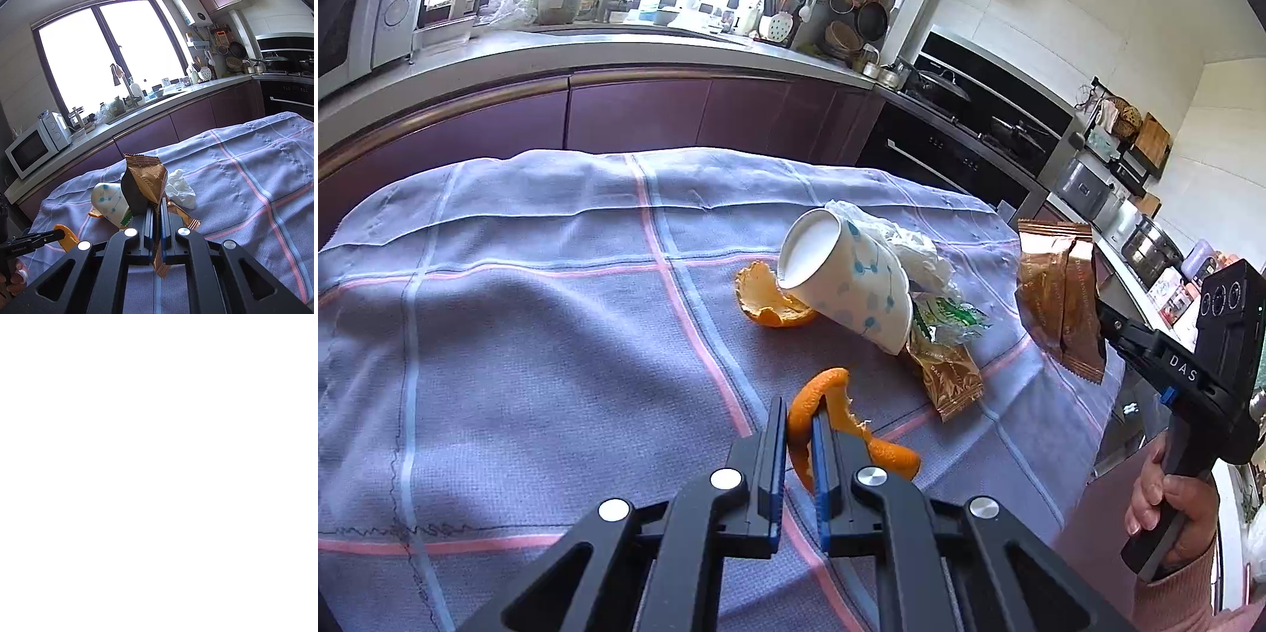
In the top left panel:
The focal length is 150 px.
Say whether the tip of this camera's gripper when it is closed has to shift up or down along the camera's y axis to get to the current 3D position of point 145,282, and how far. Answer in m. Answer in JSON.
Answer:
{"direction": "down", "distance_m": 0.105}

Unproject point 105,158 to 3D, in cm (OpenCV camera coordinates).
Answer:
(-25.9, 0.6, 70.9)

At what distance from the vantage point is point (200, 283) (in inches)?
1.53

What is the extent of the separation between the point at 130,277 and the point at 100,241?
95mm

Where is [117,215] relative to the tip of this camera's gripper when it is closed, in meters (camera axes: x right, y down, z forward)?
(-0.063, 0.046, 0.091)

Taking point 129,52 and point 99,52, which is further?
point 129,52

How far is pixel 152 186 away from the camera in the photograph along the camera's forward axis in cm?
11.9

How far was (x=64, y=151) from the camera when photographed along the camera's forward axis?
2.325ft

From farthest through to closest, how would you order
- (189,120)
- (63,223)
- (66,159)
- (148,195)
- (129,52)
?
(129,52)
(189,120)
(66,159)
(63,223)
(148,195)

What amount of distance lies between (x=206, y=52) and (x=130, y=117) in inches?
52.67

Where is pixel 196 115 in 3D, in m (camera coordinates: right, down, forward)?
(0.245, -0.260, 0.883)

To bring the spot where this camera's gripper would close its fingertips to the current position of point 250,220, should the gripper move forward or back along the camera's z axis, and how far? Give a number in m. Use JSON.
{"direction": "forward", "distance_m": 0.023}

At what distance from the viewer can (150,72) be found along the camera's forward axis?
138.2cm

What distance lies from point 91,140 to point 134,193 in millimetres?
630

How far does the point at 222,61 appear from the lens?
1.47 metres

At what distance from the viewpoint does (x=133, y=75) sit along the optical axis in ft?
4.31

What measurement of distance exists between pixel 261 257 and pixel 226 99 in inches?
43.94

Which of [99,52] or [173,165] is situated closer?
[173,165]

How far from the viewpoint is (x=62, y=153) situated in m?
0.69

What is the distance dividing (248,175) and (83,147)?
0.67 m

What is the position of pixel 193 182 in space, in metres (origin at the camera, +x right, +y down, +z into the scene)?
(0.067, 0.047, 0.265)

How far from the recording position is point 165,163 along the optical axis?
1.160 feet

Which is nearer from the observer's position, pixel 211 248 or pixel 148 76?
pixel 211 248

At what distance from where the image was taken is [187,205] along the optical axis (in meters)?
0.21

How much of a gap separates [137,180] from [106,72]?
1.43 metres

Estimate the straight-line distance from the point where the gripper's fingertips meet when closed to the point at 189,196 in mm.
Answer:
101

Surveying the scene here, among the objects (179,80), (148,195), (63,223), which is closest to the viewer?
(148,195)
